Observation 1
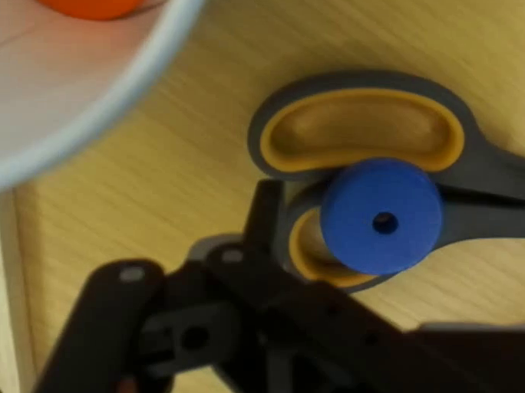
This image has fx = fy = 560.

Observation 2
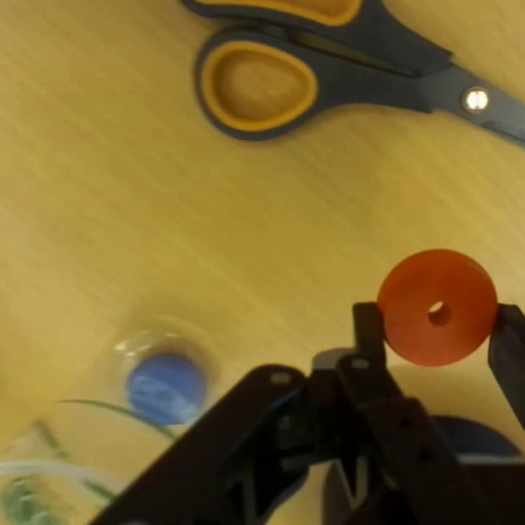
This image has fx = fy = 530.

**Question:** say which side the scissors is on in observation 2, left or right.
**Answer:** Right

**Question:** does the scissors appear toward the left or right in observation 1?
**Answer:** Right

